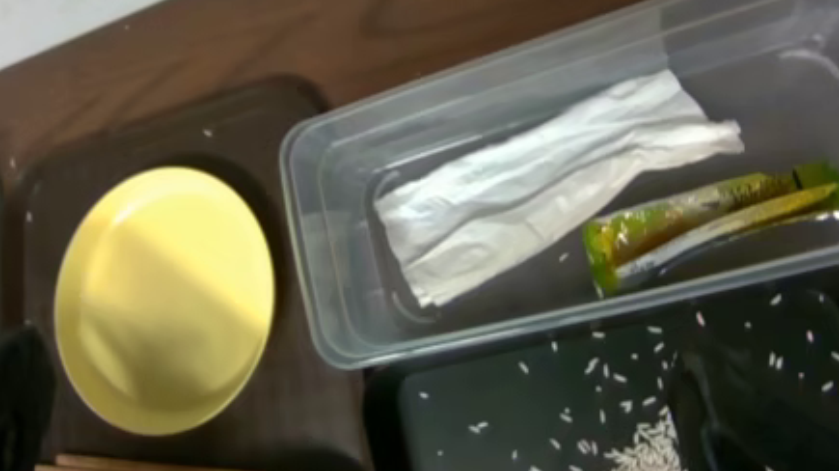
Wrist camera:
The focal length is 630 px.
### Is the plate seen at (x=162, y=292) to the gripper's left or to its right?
Left.

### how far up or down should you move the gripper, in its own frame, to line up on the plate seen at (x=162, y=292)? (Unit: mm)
Down by 216 mm.

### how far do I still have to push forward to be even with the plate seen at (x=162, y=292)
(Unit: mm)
307 mm.

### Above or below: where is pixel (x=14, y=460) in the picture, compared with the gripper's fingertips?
Below.

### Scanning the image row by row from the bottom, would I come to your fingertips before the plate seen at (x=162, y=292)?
Yes.

